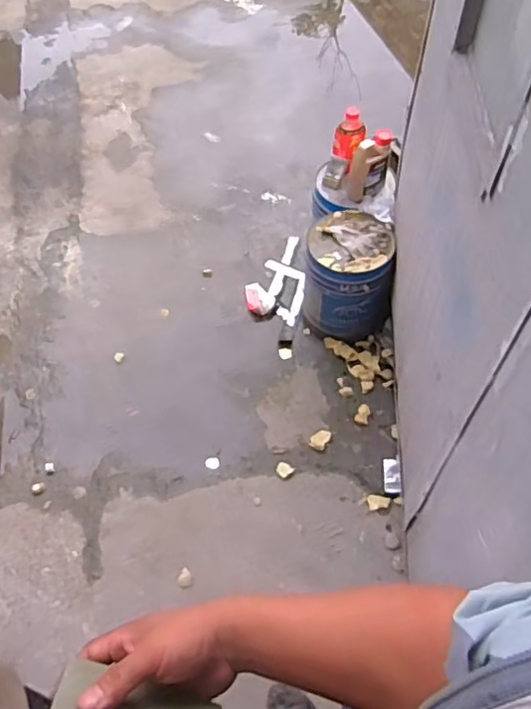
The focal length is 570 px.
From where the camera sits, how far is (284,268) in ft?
6.98

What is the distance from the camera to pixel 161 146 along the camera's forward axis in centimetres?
249.3

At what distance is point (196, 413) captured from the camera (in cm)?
180.9

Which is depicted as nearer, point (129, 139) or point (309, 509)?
point (309, 509)

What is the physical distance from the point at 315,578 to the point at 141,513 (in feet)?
1.65

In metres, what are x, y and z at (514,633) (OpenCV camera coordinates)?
(0.141, 0.158, 0.343)

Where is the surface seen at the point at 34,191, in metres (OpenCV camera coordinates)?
(-1.011, -0.713, 2.402)

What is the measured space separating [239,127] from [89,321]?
1.16m

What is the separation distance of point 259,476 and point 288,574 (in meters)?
0.30

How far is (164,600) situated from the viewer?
1.42 m

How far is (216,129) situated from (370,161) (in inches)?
42.14

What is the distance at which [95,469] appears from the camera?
1712 millimetres

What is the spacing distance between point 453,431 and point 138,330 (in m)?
1.25

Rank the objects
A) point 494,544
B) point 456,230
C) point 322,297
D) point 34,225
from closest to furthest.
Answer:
point 494,544
point 456,230
point 322,297
point 34,225

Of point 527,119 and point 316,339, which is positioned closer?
point 527,119

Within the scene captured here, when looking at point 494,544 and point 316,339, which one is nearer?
point 494,544

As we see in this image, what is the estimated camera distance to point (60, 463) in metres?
1.71

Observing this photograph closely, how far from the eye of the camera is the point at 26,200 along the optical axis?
2.36m

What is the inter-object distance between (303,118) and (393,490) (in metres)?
1.72

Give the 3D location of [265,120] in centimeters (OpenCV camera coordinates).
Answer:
(0.1, -105.5, 251.7)

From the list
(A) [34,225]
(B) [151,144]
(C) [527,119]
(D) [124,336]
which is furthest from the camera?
(B) [151,144]

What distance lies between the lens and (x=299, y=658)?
44.0 centimetres

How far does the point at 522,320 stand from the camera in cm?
73.1
